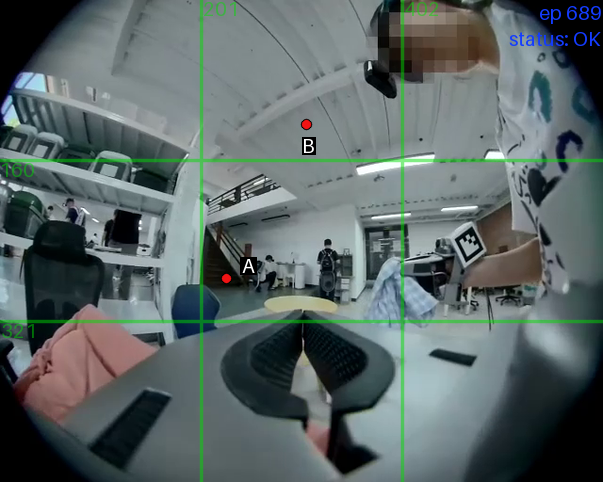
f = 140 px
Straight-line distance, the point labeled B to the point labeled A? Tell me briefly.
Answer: 14.3 ft or so.
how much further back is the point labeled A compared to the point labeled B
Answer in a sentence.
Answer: I'd say 7.5 ft.
